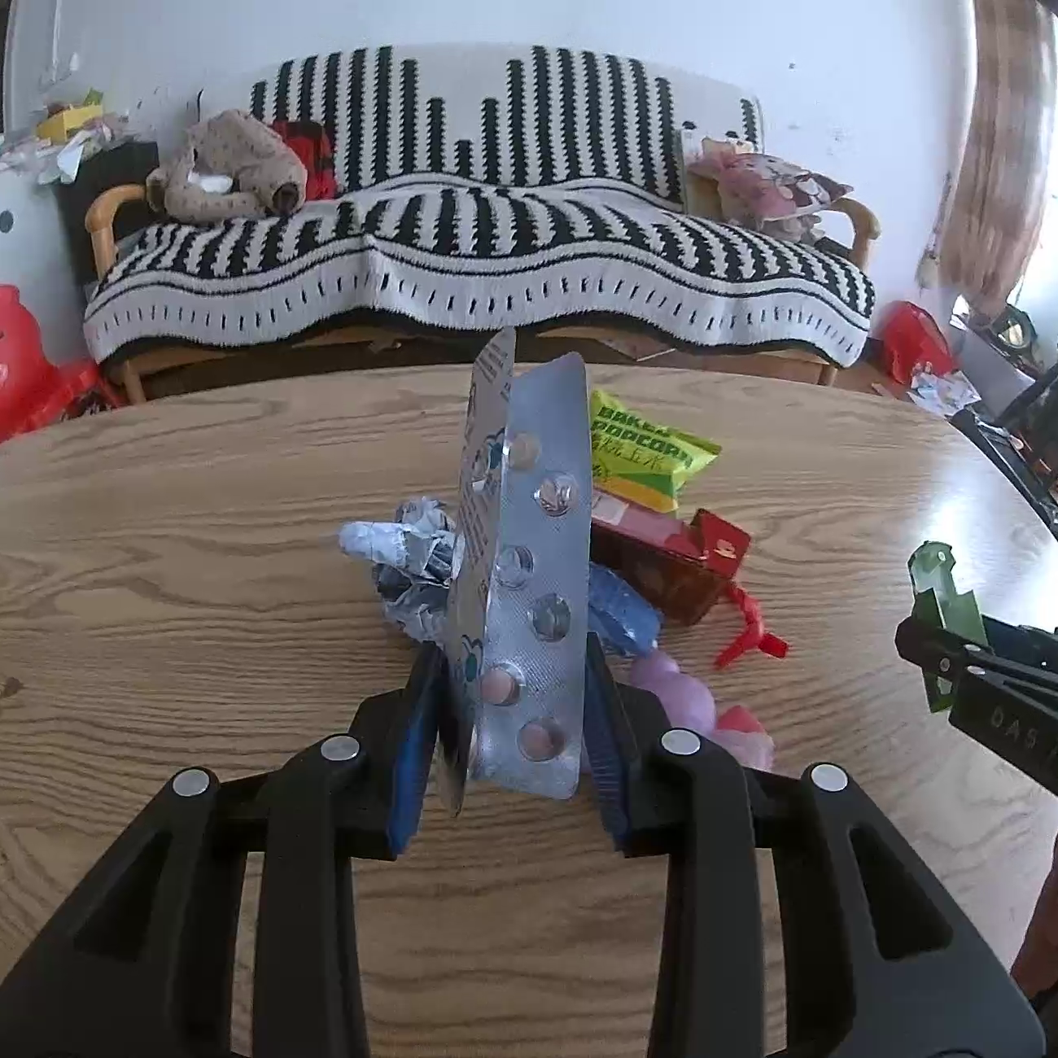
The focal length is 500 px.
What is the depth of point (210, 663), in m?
0.193
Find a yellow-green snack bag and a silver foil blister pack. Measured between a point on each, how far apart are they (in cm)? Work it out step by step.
Yellow-green snack bag: at (644, 461), depth ≈ 23.7 cm
Silver foil blister pack: at (517, 608), depth ≈ 9.9 cm
Gap across the image ≈ 8.2 cm
Depth gap = 23.7 − 9.9 = 13.8 cm
Distance = √(gap across the image² + depth gap²) = √(8.2² + 13.8²) = 16.1 cm
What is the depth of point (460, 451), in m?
0.307
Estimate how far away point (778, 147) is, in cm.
109.1
